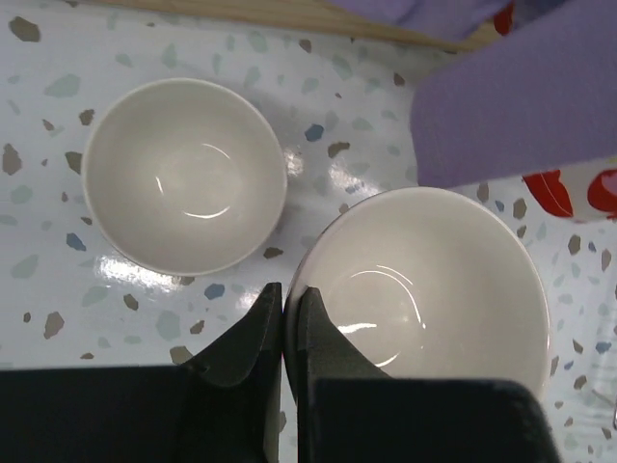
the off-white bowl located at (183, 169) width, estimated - 10.6 centimeters
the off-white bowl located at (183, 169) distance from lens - 25.9 centimeters
